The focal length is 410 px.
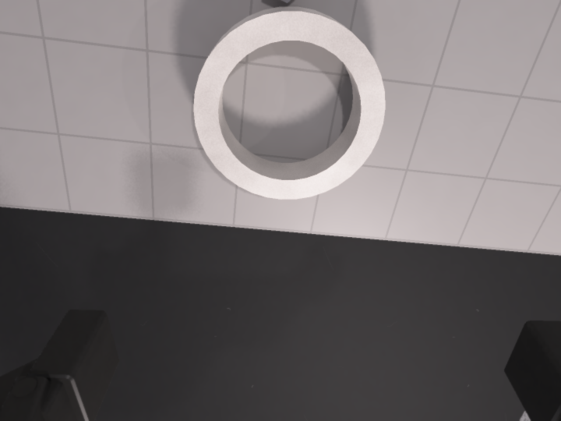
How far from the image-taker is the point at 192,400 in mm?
382

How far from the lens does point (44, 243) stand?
0.942ft

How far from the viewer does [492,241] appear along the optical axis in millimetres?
297

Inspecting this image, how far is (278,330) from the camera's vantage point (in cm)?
33.8

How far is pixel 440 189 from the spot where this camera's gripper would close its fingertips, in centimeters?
19.4

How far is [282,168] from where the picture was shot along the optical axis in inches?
9.98

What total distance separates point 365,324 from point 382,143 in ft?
0.521

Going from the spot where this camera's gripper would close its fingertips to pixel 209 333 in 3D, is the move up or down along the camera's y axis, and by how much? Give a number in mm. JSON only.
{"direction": "down", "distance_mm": 64}

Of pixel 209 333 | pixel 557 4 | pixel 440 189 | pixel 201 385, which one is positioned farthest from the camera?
pixel 201 385

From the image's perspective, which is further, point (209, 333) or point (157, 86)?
point (209, 333)

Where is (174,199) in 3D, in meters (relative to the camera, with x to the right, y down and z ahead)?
(-0.070, -0.007, 0.271)

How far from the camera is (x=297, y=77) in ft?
0.765

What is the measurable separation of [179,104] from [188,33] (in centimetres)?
4.0

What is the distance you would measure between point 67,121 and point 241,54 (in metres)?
0.115

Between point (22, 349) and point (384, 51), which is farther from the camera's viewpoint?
point (22, 349)

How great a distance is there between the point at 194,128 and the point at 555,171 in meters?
0.233

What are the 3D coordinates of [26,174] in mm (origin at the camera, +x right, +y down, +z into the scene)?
(-159, -23, 258)

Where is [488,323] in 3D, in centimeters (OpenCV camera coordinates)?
(17.3, 9.3, 34.2)

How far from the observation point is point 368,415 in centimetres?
40.3

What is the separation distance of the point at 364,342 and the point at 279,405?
110 mm

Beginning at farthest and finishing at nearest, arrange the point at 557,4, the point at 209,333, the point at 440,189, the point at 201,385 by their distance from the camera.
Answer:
the point at 201,385 > the point at 209,333 > the point at 440,189 > the point at 557,4

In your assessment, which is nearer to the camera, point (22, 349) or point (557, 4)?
point (557, 4)

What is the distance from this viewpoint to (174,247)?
0.292 m

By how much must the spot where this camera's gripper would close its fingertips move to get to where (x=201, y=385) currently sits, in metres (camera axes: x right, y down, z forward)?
(-0.080, 0.121, 0.258)

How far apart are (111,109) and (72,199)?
2.75 inches

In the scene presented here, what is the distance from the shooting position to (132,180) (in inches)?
10.35

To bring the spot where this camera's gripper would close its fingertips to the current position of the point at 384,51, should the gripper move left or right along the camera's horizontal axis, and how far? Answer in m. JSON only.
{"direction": "right", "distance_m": 0.048}
